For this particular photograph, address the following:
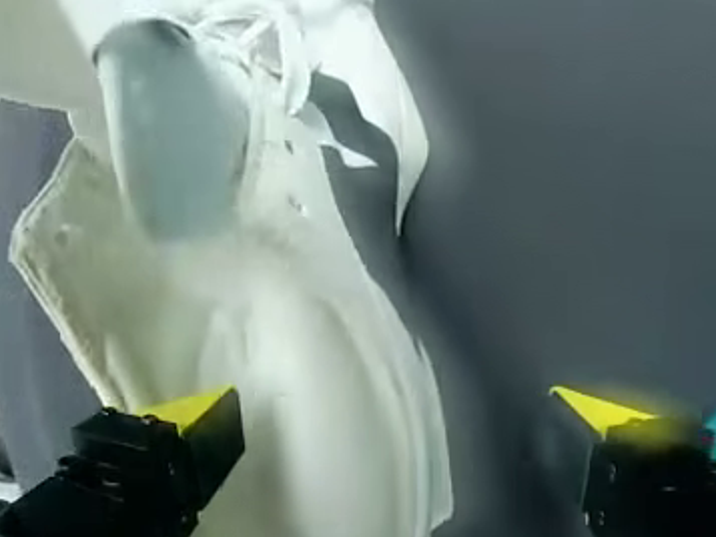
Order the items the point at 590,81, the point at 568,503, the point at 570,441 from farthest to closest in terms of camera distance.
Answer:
the point at 590,81 > the point at 568,503 > the point at 570,441

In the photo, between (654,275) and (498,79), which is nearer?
(654,275)

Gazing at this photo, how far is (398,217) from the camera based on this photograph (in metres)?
0.177

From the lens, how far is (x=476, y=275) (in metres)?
0.169

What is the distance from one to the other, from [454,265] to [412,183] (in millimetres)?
39

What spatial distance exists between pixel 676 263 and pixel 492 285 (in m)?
0.093

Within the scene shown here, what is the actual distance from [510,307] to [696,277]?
9.7 centimetres

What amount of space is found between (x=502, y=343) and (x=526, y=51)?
0.469ft

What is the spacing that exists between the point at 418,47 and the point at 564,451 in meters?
0.186

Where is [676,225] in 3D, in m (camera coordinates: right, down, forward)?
(0.149, -0.018, 0.157)

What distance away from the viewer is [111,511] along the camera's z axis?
54 millimetres

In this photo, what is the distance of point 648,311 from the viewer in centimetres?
15.5

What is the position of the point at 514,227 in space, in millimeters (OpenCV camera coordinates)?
(66, -17, 170)

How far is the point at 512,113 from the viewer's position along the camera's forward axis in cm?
17.7

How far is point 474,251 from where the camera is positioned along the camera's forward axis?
17.1 cm

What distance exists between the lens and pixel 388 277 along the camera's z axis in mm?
175

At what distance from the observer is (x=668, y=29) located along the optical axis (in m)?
0.170

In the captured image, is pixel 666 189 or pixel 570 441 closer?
pixel 570 441

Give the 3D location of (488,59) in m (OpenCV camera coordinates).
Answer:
(0.062, -0.102, 0.182)

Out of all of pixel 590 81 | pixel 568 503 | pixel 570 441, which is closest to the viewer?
pixel 570 441

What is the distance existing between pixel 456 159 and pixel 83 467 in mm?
173

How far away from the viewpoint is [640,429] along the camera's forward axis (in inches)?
2.68

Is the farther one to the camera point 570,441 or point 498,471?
point 498,471
